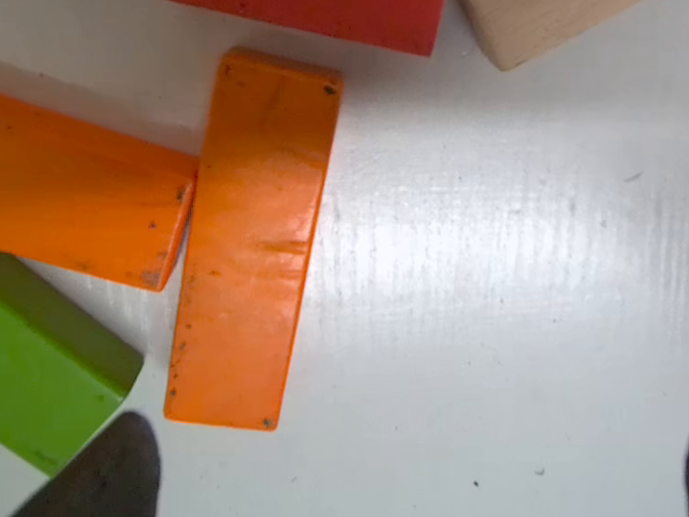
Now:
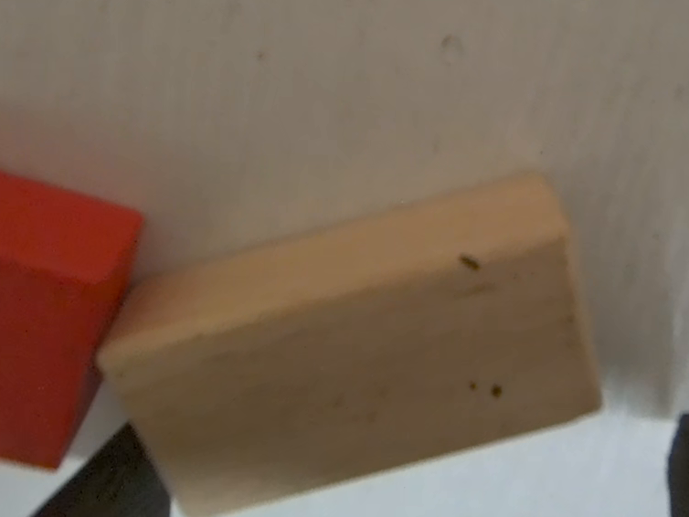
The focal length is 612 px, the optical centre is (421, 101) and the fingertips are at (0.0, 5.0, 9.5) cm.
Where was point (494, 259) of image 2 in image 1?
out of view
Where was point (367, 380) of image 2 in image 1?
out of view
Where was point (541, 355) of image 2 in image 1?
out of view
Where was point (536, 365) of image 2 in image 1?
out of view
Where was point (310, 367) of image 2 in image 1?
out of view
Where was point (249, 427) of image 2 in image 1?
out of view
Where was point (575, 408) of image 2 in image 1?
out of view
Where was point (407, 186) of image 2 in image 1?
out of view
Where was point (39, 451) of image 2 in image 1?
[426, 34]
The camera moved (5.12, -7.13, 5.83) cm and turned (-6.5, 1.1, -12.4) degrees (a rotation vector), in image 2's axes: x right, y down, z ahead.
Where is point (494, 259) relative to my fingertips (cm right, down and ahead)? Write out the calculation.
Same point in image 1: out of view, so can't triangulate
Estimated depth ≈ 7.1 cm
Right of the camera = (x − centre x) × depth / focal length = (494 − 421) × 7.1 / 612 = 0.8 cm
Down from the camera = (y − centre y) × depth / focal length = (259 − 101) × 7.1 / 612 = 1.8 cm
Offset = (right, down, depth) − fingertips = (0.8, 1.8, 7.1) − (0.0, 5.0, 9.5) = (0.8, -3.2, -2.4) cm
Between the fingers? no
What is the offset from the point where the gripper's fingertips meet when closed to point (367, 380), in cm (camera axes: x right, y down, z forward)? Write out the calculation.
Same point in image 1: out of view, so can't triangulate
Estimated depth ≈ 7.7 cm
Right of the camera ≈ -0.7 cm
Down from the camera ≈ 3.3 cm
Offset = (right, down, depth) − fingertips = (-0.7, 3.3, 7.7) − (0.0, 5.0, 9.5) = (-0.7, -1.7, -1.8) cm
Between the fingers? no
